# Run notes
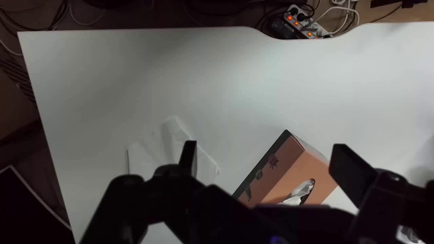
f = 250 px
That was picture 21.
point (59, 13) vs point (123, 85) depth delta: 59.2 cm
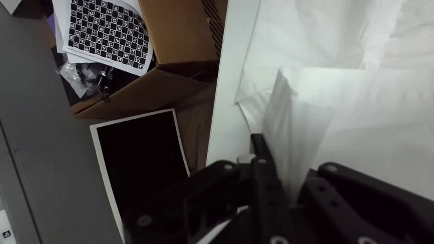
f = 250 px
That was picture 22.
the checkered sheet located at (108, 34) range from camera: 80.1 cm
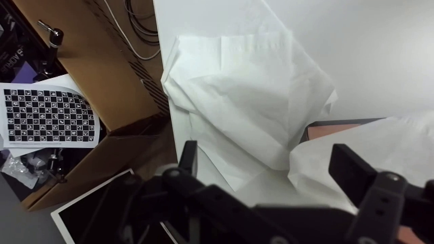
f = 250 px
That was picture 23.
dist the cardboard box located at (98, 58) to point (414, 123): 95.3 cm
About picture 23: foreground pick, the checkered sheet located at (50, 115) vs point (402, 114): point (402, 114)
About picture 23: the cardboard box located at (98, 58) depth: 92.5 cm
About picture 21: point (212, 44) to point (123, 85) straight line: 21.9 cm
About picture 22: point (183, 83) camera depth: 89.6 cm
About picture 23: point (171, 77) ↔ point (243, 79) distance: 12.2 cm
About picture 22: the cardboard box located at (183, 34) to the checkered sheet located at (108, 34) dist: 24.0 cm
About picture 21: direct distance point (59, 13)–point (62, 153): 87.0 cm
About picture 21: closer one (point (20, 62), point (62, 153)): point (62, 153)
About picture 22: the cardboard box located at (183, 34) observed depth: 80.9 cm
